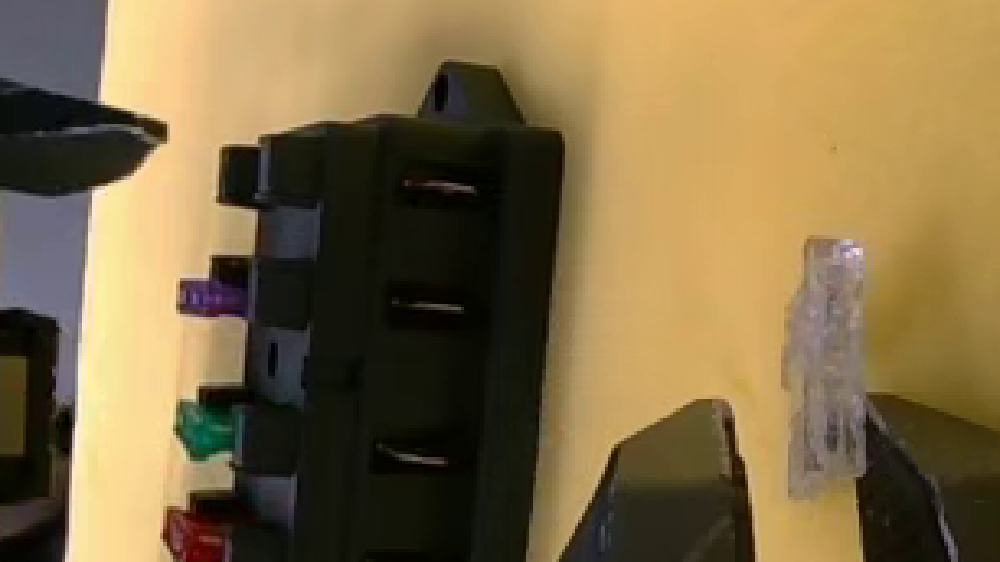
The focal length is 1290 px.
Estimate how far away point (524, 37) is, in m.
0.178
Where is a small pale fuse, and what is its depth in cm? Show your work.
Location: (821, 370)
Edges: (825, 236), (825, 491)
Apparent size = 491 - 236 = 255 px
True size ≈ 2.0 cm
Depth = focal length * true size / apparent size = 1290 * 2.0 / 255 = 10.1 cm
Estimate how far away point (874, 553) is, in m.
0.098
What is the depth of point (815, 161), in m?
0.119
